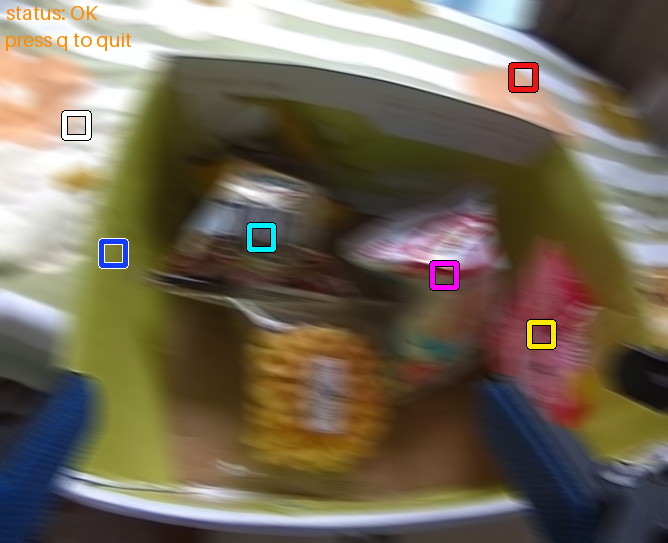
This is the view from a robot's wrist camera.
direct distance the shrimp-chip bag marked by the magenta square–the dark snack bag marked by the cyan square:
11 cm
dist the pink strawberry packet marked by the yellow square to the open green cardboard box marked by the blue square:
23 cm
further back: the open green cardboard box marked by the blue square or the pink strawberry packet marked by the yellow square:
The pink strawberry packet
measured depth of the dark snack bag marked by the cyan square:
26 cm
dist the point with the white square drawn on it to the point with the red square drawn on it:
98 cm
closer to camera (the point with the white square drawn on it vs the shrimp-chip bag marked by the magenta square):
The shrimp-chip bag marked by the magenta square
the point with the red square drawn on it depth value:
97 cm
